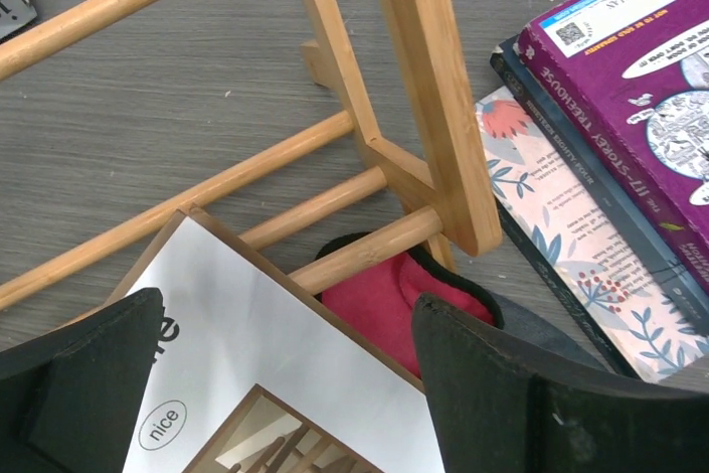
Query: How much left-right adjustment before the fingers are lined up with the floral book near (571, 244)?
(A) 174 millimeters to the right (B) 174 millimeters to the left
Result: A
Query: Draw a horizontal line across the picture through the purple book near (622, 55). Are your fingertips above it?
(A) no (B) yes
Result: A
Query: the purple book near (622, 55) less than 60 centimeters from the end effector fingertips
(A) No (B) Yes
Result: B
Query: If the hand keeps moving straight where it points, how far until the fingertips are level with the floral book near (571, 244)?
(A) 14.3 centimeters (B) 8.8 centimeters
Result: B
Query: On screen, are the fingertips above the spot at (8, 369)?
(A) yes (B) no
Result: A
